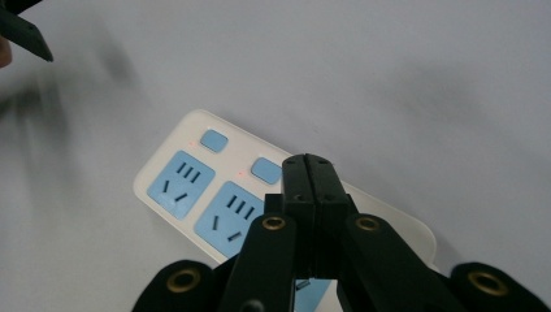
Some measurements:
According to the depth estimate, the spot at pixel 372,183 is 17.4 cm from the camera.
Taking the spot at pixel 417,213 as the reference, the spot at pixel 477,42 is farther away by 3.9 cm.
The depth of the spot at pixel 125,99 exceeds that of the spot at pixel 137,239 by 6.4 cm.
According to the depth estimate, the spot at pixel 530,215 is 14.7 cm from the camera.
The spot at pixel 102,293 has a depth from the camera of 18.3 cm.
